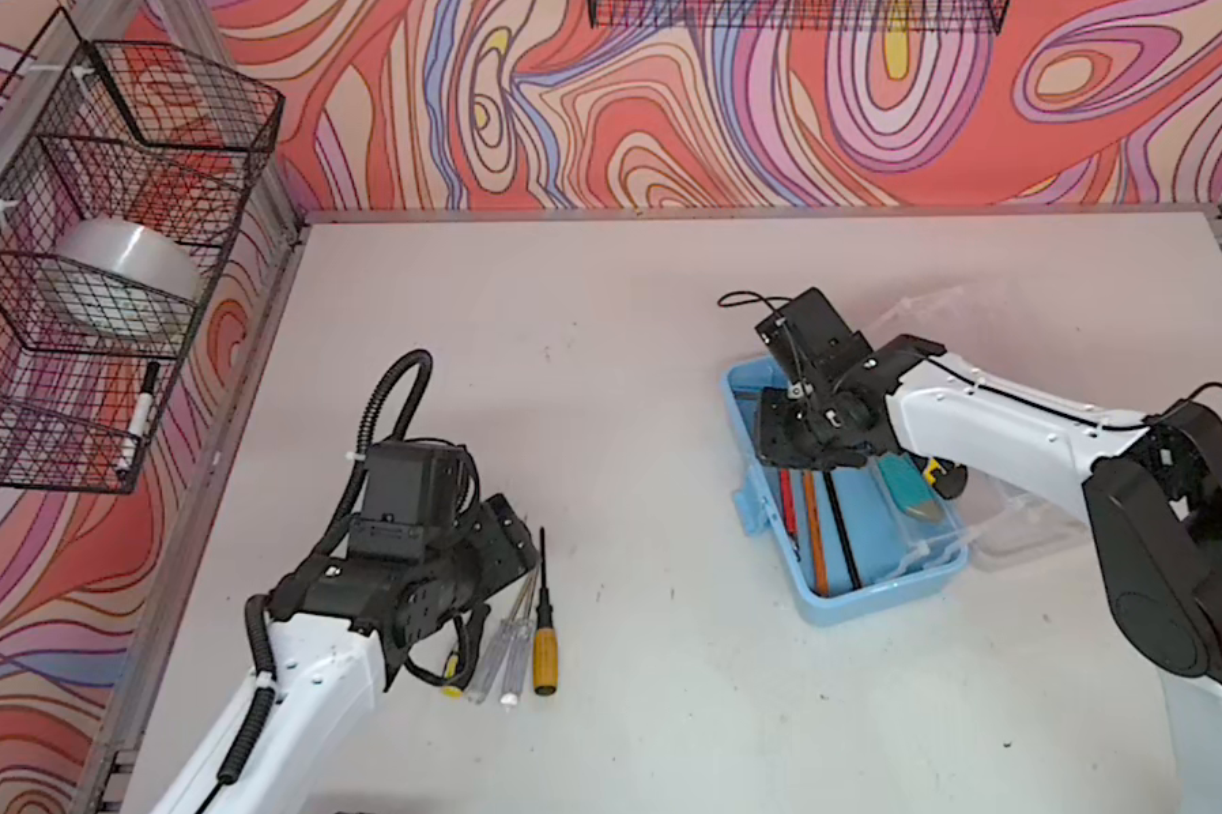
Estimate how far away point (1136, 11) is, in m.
1.079
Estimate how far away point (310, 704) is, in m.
0.516
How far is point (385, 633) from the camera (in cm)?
57.8
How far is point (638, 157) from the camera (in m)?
1.217
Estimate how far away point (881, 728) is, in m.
0.851
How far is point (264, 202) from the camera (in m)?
1.216
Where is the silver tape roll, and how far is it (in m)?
(123, 279), 0.712 m
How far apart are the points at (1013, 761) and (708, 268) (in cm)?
66.1
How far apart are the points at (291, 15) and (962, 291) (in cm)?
76.5
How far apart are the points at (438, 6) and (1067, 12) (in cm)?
67.3
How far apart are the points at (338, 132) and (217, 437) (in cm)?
37.5
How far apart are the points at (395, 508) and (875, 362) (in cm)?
34.9
